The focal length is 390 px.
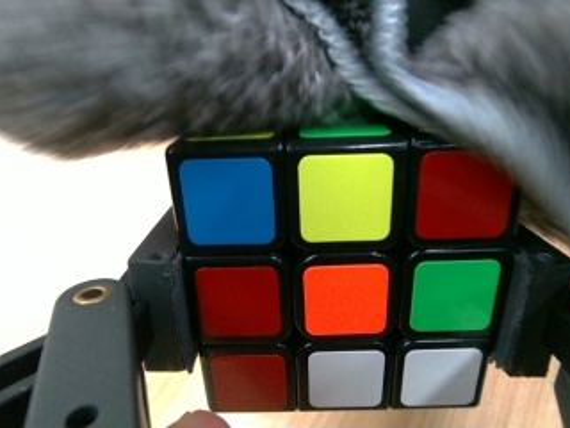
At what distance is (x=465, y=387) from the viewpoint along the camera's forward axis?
0.271 feet

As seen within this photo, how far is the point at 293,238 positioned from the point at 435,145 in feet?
0.099

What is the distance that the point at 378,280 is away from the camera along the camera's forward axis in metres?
0.075

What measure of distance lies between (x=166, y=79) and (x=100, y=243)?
0.614 ft

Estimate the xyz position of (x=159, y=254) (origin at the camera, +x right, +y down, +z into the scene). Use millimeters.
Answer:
(-24, 8, 76)

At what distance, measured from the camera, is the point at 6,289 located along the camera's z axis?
0.227 meters

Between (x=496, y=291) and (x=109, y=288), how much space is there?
74mm

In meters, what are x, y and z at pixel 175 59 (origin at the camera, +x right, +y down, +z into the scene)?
(-0.021, -0.030, 0.074)

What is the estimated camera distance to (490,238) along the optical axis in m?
0.072

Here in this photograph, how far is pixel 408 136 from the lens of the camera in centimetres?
6.8

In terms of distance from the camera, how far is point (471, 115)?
73 millimetres

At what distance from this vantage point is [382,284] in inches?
2.97

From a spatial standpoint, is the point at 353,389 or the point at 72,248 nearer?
the point at 353,389

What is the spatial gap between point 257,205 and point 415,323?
0.040 m

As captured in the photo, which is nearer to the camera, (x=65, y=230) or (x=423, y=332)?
(x=423, y=332)

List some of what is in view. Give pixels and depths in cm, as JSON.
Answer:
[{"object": "colourful puzzle cube", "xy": [344, 289], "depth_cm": 7.6}]

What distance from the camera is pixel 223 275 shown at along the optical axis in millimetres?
76
